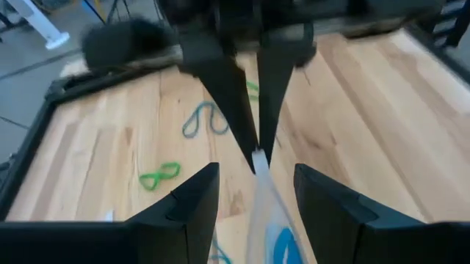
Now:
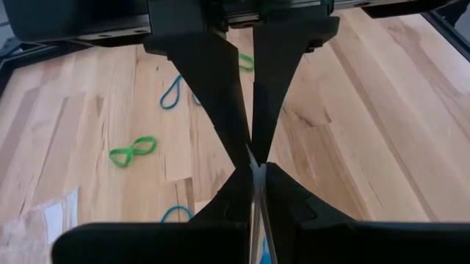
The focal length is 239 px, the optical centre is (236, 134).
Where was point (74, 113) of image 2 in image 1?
[107, 143]
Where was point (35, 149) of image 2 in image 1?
[75, 176]
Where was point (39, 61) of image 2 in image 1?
[77, 99]
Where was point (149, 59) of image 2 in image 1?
[171, 93]
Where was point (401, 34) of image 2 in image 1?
[399, 60]
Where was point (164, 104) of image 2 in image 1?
[186, 132]
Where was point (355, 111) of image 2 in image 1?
[359, 133]
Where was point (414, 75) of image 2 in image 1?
[413, 98]
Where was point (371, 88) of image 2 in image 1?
[372, 111]
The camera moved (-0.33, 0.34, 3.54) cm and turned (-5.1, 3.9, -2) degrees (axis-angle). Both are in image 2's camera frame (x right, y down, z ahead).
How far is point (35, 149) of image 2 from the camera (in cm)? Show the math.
Match in image 1: (75, 176)
Lens distortion: small
With the camera's turn undone = (75, 176) rotated by (5.1, -3.9, 2) degrees = (51, 150)
Disparity in x = 51 - 35 = 16 px
Pixels from centre = 51 - 236 = -185 px
Depth = (focal length * move right - pixels from centre * move ahead) / disparity = (239 * (-0.33) - (-185) * 3.54) / 16 = (-78.87 - (-654.9)) / 16 = 576.03 / 16 = 36.0 cm
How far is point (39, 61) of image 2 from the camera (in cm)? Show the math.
Match in image 1: (77, 99)
Lens distortion: small
With the camera's turn undone = (77, 99) rotated by (5.1, -3.9, 2) degrees = (51, 68)
Disparity in x = 51 - 39 = 12 px
Pixels from centre = 51 - 236 = -185 px
Depth = (focal length * move right - pixels from centre * move ahead) / disparity = (239 * (-0.33) - (-185) * 3.54) / 12 = (-78.87 - (-654.9)) / 12 = 576.03 / 12 = 48.0 cm
